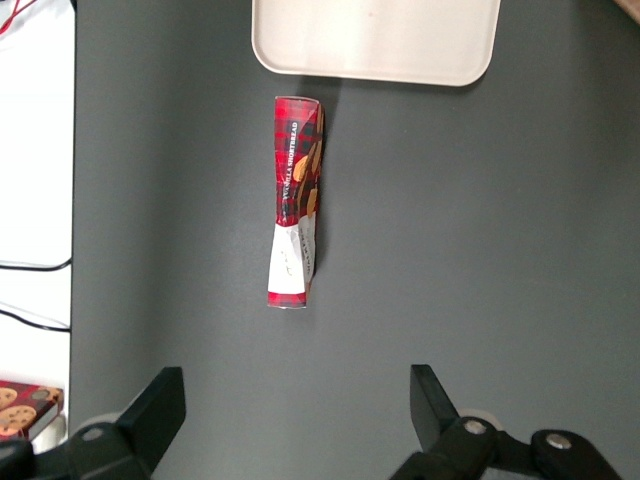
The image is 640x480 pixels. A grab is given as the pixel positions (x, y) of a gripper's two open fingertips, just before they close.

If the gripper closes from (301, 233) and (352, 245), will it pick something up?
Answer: No

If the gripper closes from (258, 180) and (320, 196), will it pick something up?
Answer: Yes

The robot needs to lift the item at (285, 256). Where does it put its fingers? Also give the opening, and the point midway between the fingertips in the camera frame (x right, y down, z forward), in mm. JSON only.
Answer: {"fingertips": [[257, 192], [324, 239]], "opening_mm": 85, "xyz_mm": [-33, -30, 404]}

